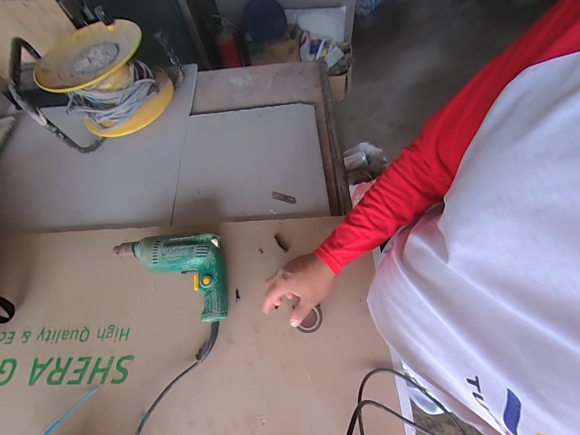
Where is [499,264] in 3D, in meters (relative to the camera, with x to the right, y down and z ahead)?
(0.161, 0.036, 0.194)

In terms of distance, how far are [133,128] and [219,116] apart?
0.23 meters

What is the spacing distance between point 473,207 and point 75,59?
90.6 cm

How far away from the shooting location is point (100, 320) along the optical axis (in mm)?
485

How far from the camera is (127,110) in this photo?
66.7cm

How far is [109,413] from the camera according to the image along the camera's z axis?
0.41m

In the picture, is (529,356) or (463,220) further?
(463,220)

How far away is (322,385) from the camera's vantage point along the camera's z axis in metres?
0.42

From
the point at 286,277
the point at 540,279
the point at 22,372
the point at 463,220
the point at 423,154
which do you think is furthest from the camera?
the point at 22,372

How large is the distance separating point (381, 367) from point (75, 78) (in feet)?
2.98

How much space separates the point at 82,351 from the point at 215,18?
1967mm

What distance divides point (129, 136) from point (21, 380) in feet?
1.88

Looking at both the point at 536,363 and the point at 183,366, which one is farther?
the point at 183,366

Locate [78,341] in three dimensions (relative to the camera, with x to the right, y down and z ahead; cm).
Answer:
(-39.5, 23.2, 47.0)

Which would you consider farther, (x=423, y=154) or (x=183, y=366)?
(x=183, y=366)

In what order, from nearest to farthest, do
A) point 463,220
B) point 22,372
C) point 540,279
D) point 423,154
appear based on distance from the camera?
point 540,279
point 463,220
point 423,154
point 22,372

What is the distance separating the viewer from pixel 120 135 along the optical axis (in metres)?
0.69

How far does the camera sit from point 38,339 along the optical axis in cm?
47.4

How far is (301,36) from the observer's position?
1.89 meters

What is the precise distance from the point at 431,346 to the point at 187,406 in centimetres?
39.0

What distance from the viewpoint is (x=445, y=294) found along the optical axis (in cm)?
25.5

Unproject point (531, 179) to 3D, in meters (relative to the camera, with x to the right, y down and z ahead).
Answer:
(0.164, -0.026, 0.171)

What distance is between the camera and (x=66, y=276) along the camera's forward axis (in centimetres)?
53.0
